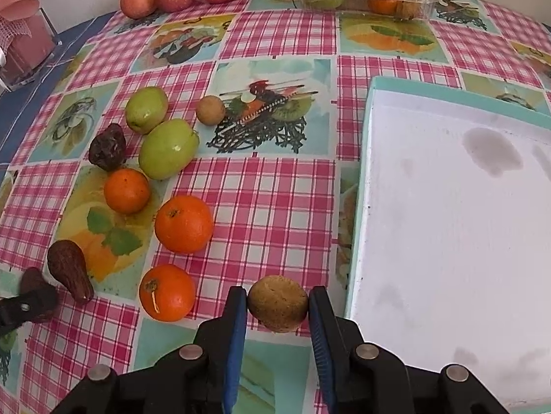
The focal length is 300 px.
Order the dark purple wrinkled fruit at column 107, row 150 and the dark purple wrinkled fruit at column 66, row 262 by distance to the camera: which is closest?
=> dark purple wrinkled fruit at column 66, row 262
